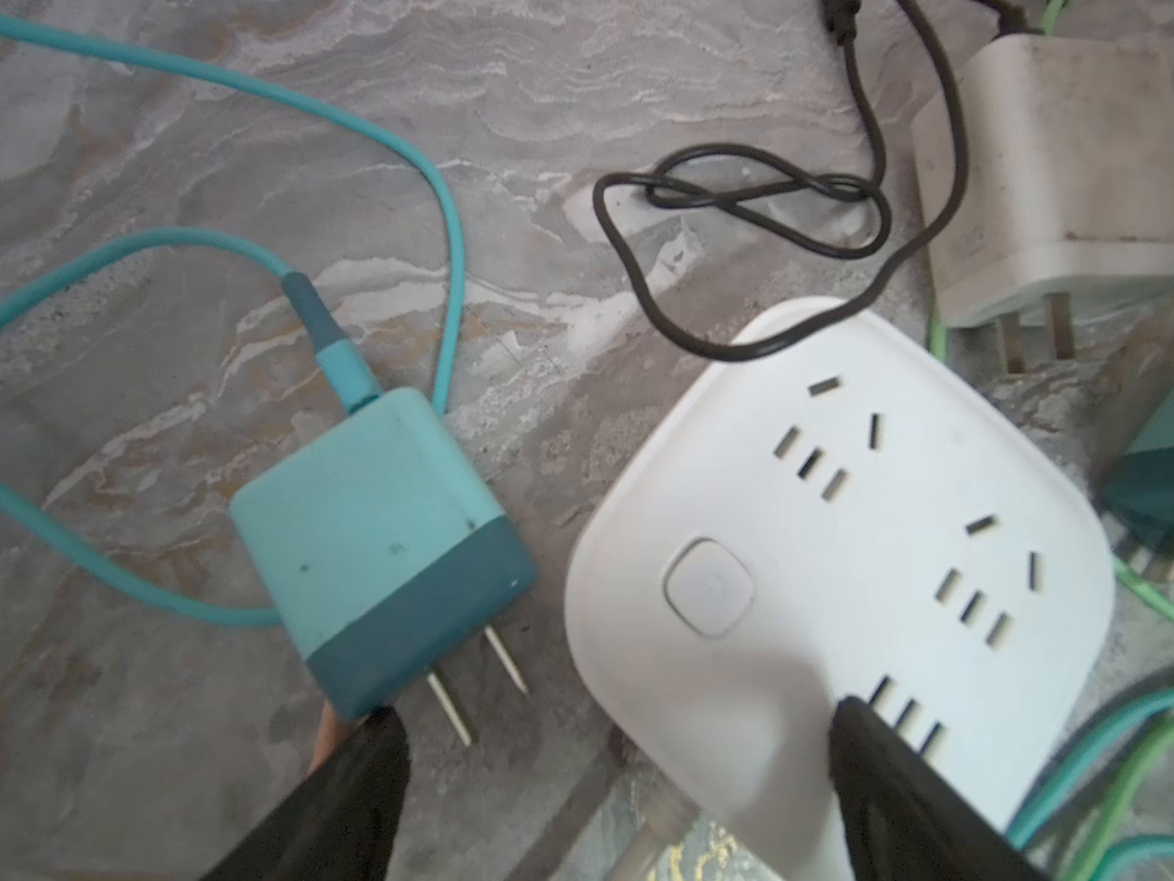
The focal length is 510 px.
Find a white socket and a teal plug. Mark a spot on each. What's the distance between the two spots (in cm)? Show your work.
White socket: pixel (840, 538), depth ≈ 10.3 cm
Teal plug: pixel (374, 545), depth ≈ 9.2 cm
Offset in the image plane ≈ 8.8 cm
Depth offset = 10.3 - 9.2 = 1.1 cm
Total distance = sqrt(offset in the image plane^2 + depth offset^2) = sqrt(8.8^2 + 1.1^2) = 8.9 cm
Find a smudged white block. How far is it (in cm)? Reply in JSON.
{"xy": [1061, 175], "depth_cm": 11.5}
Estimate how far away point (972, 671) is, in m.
0.101
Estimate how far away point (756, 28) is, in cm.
15.6
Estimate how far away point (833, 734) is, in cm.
9.2
